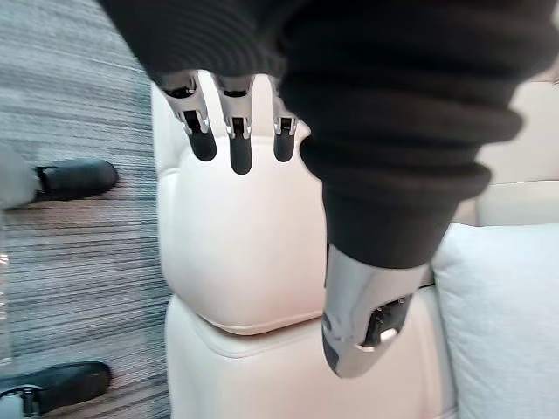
the surface at x=121, y=373 / the pale cushion @ x=507, y=324 distance	65.6 cm
the pale cushion @ x=507, y=324/the surface at x=121, y=373 closer to camera	The pale cushion @ x=507, y=324
further back: the surface at x=51, y=25 or the surface at x=249, y=53	The surface at x=51, y=25
measured depth of the surface at x=150, y=374	54.4 cm
farther of the surface at x=546, y=339 and the surface at x=197, y=124	The surface at x=546, y=339
distance between the surface at x=150, y=374 and the surface at x=249, y=53	65.8 cm
